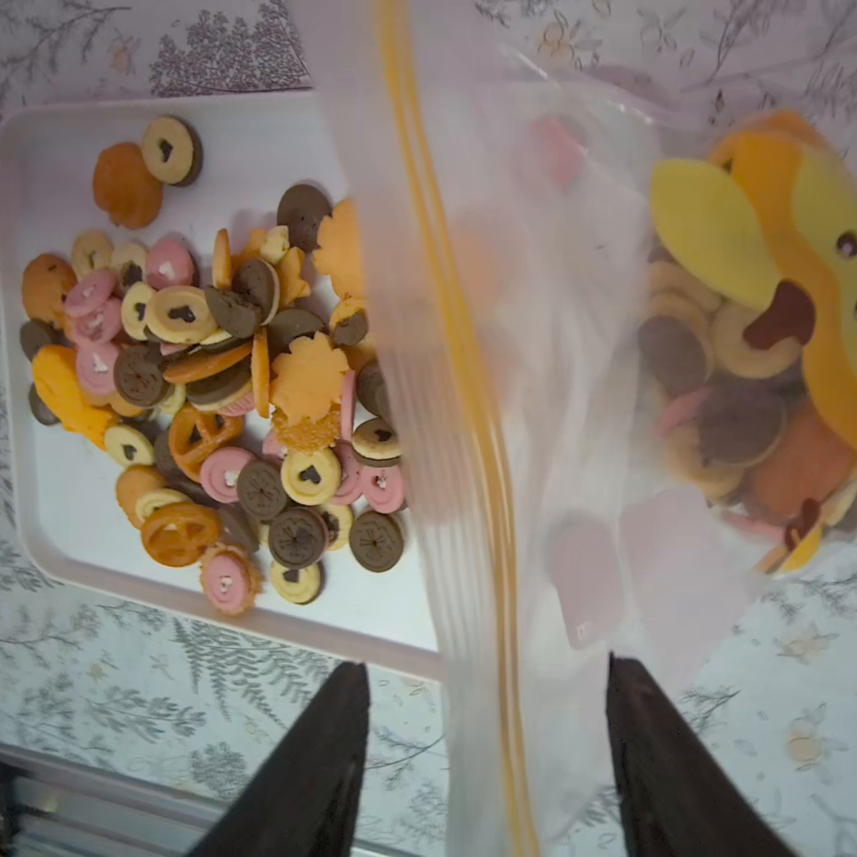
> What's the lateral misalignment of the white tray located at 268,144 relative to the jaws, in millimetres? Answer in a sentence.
Measured left/right from the fingertips, the white tray located at 268,144 sits 116 millimetres to the left.
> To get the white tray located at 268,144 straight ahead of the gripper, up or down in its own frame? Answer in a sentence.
In the gripper frame, the vertical direction toward the white tray located at 268,144 is up.
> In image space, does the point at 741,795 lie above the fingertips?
No.
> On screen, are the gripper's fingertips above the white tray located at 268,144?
No.
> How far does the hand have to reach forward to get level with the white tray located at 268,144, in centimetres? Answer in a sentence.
The remaining forward travel before the fingers are even with the white tray located at 268,144 is 22.1 centimetres.
